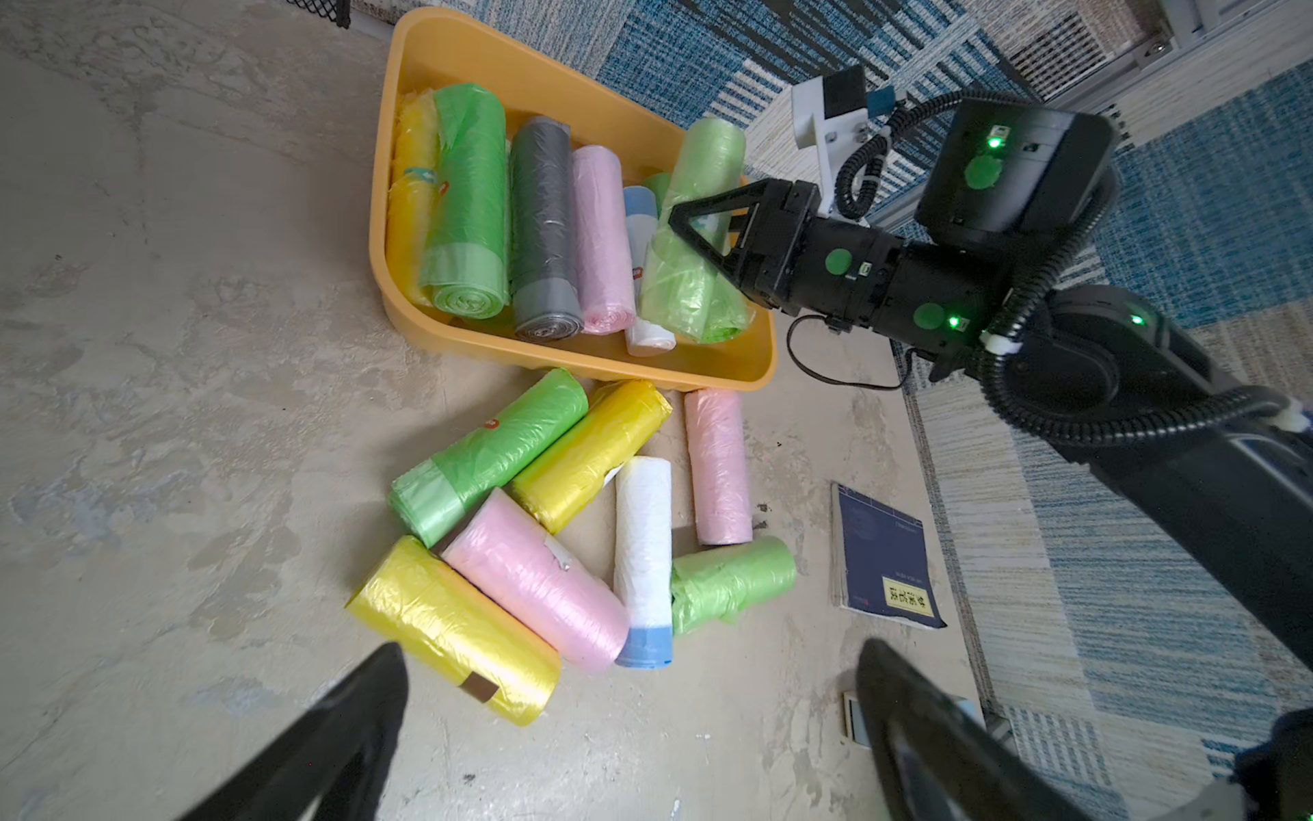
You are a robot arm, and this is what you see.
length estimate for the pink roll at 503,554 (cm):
13
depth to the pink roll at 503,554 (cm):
29
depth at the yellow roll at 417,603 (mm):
259
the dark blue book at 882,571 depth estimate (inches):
21
